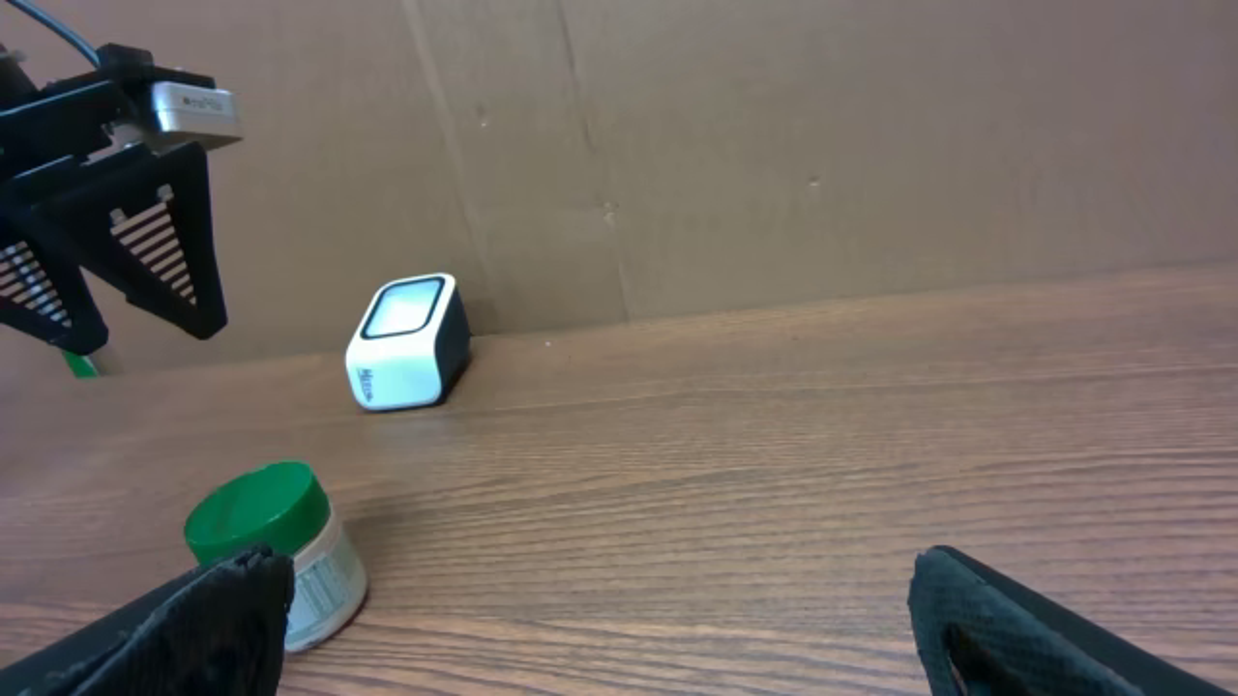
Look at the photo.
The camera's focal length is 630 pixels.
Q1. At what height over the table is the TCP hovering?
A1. 18.6 cm

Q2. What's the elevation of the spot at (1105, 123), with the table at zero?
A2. 12.7 cm

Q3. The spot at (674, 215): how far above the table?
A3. 10.3 cm

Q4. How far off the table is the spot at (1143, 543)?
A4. 0.0 cm

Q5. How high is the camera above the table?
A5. 25.6 cm

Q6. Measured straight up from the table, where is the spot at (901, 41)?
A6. 21.7 cm

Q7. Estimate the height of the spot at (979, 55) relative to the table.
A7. 19.5 cm

